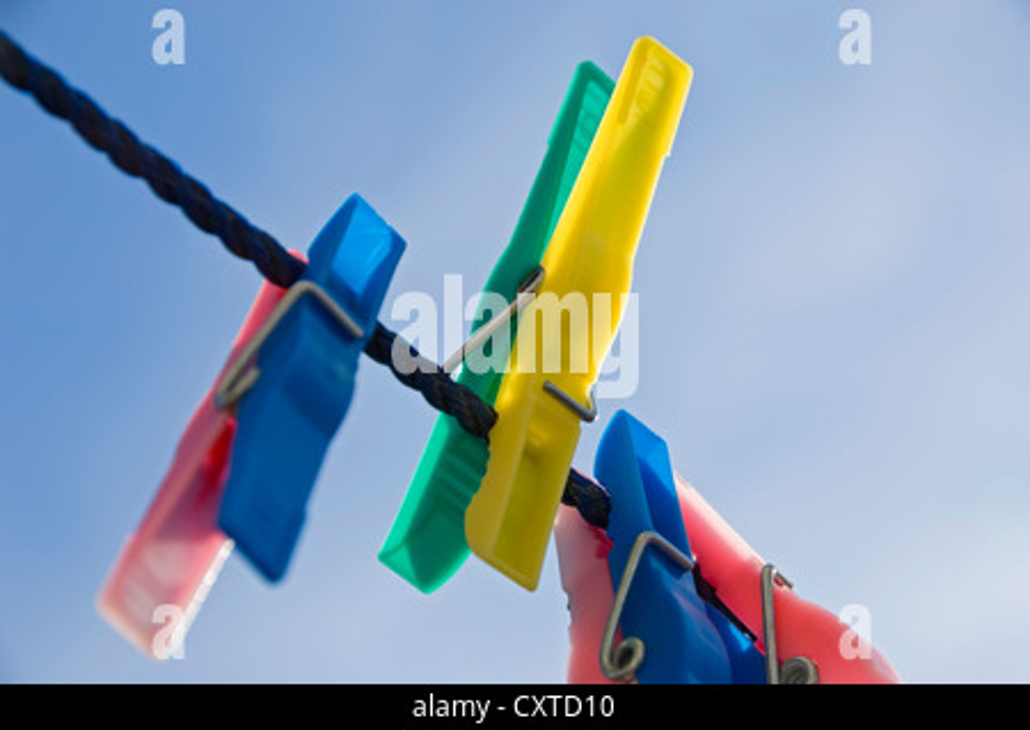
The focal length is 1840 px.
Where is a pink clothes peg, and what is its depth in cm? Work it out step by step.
Location: (179, 522)
Edges: (138, 646), (294, 252)
Apparent size = √((294 − 138)² + (646 − 252)²) = 424 px
Real size ≈ 5.4 cm
Depth = focal length × real size ÷ apparent size = 1840 × 5.4 ÷ 424 = 23.4 cm
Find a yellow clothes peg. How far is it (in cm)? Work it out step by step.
Location: (584, 346)
Edges: (493, 566), (658, 44)
Apparent size = √((658 − 493)² + (566 − 44)²) = 547 px
Real size ≈ 8.3 cm
Depth = focal length × real size ÷ apparent size = 1840 × 8.3 ÷ 547 = 27.9 cm
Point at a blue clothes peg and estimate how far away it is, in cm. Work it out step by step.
Location: (303, 383)
Edges: (243, 552), (362, 200)
Apparent size = √((362 − 243)² + (552 − 200)²) = 372 px
Real size ≈ 4.9 cm
Depth = focal length × real size ÷ apparent size = 1840 × 4.9 ÷ 372 = 24.2 cm
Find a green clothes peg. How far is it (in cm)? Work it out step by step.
Location: (518, 264)
Edges: (413, 584), (596, 67)
Apparent size = √((596 − 413)² + (584 − 67)²) = 548 px
Real size ≈ 8.3 cm
Depth = focal length × real size ÷ apparent size = 1840 × 8.3 ÷ 548 = 27.9 cm
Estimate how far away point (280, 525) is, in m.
0.232
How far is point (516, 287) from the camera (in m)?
0.283
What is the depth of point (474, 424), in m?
0.274
